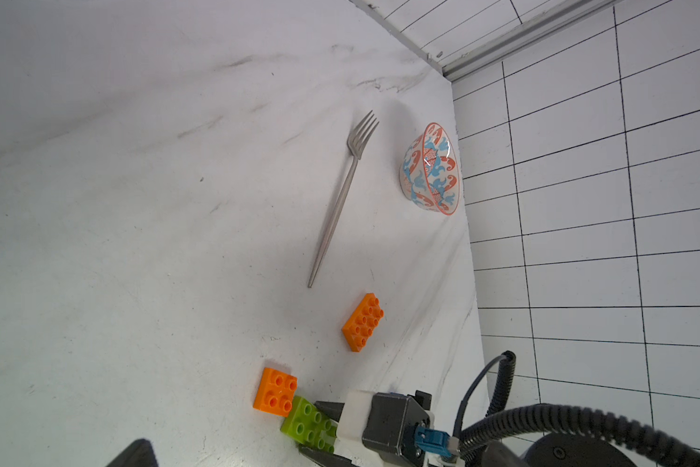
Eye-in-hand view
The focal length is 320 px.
Tell me: which way should the gripper move sideways to line up with the metal fork at [336, 209], left or right?
right
Would you say the long flat orange brick at [363, 322] sits to the left of the gripper?
no
